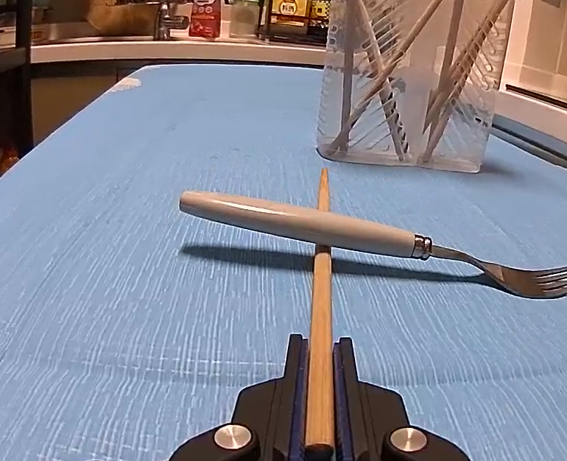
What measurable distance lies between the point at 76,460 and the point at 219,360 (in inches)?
2.12

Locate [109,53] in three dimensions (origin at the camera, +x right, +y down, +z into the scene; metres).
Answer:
(-0.390, -0.388, 0.896)

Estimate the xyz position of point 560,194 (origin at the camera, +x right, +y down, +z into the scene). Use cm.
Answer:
(23.2, -3.2, 32.9)

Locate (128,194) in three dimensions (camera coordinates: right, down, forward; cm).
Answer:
(-8.7, -2.1, 24.5)

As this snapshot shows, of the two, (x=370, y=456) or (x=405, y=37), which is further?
(x=405, y=37)

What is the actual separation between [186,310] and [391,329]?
0.07 metres

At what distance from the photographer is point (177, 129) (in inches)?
15.22

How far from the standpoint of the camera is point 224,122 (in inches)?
16.78

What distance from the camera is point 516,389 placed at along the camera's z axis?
0.404 ft

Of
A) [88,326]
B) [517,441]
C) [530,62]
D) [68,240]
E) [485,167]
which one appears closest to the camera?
[517,441]

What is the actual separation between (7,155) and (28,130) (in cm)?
7.7

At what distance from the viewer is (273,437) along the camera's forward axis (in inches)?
3.20

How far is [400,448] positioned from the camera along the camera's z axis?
0.07 m

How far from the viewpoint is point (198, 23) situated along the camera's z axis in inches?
53.47

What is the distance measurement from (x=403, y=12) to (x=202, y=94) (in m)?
0.33

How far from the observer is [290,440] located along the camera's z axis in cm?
8.0

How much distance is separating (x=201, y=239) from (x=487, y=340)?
12.8cm

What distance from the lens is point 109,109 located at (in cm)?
45.3

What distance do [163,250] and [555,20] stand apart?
132.9 centimetres

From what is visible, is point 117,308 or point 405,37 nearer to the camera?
point 117,308

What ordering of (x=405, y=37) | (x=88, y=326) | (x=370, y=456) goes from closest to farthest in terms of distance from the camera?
(x=370, y=456) < (x=88, y=326) < (x=405, y=37)

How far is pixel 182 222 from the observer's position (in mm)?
217
